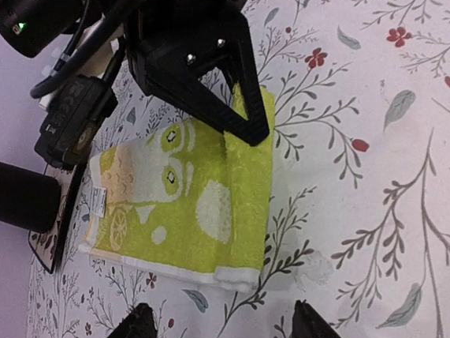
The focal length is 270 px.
where's the white label relative to the fingertips? xyz in centimeters, axes x right, y down, z forward
Answer: (-13.2, -3.7, 17.4)
